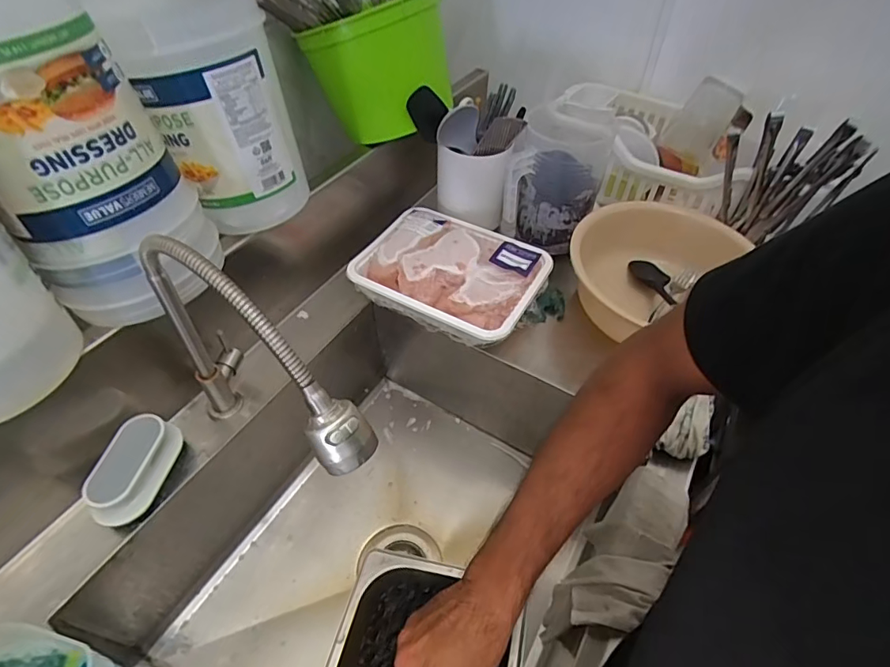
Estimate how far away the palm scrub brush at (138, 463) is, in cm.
52.8
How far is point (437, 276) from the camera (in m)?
0.700
